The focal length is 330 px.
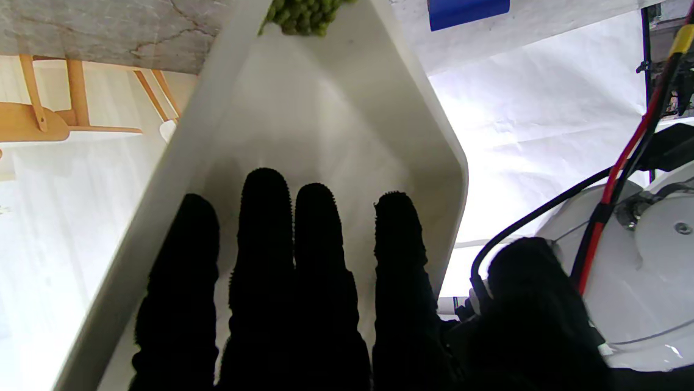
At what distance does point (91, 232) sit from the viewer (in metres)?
0.429

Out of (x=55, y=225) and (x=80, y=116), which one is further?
(x=80, y=116)

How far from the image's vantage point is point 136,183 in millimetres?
488

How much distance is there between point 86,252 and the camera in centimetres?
41.8

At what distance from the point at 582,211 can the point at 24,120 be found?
60.7cm

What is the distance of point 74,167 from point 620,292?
0.588 meters

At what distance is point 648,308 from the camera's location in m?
0.188

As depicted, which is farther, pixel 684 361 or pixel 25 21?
pixel 25 21

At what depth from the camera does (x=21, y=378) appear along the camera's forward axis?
1.124ft

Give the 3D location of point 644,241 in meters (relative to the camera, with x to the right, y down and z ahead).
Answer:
(0.164, 0.025, 0.185)

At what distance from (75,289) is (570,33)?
1.878 m

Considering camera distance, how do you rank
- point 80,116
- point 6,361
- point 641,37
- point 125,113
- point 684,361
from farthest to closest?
1. point 641,37
2. point 125,113
3. point 80,116
4. point 6,361
5. point 684,361

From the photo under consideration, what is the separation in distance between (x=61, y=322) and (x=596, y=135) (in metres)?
1.865

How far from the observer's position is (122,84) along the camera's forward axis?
1.703 feet

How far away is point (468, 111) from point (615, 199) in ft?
5.332

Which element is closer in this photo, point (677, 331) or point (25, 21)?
point (677, 331)

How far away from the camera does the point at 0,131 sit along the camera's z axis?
15.50 inches

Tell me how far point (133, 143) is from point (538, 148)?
1648 mm

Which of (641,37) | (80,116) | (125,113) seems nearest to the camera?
(80,116)

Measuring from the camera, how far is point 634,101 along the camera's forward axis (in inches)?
55.98

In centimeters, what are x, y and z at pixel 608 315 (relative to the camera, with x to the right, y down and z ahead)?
(15.5, 7.1, 19.7)

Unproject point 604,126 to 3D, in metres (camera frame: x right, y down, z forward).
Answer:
(1.123, -0.299, 1.474)

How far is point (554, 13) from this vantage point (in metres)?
0.604
